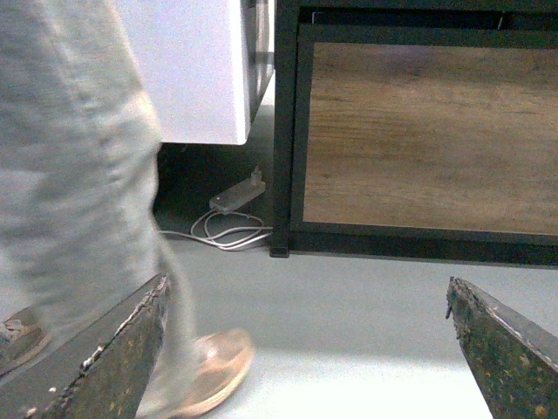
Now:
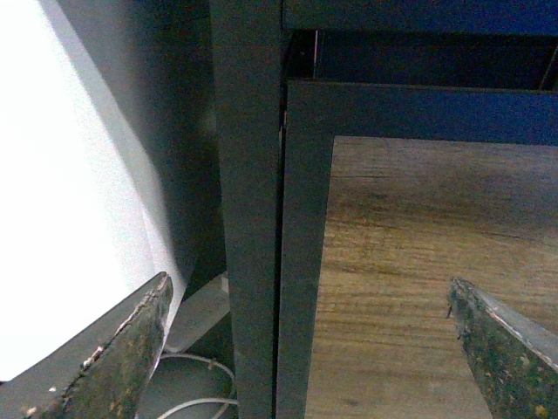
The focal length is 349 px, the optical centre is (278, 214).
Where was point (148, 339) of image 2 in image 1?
on the gripper
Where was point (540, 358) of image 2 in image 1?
on the gripper
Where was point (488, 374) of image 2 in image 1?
on the gripper
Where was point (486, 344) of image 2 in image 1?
on the gripper
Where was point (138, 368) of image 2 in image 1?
on the gripper
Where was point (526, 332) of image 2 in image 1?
on the gripper
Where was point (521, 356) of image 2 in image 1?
on the gripper
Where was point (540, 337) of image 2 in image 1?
on the gripper
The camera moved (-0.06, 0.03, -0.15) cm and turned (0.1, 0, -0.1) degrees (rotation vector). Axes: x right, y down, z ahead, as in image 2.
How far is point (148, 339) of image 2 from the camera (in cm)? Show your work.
Match in image 1: it moves with the camera, so can't triangulate
Estimated depth ≈ 8.5 cm
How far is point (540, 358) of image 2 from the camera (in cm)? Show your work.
Match in image 1: it moves with the camera, so can't triangulate
Estimated depth ≈ 6.8 cm
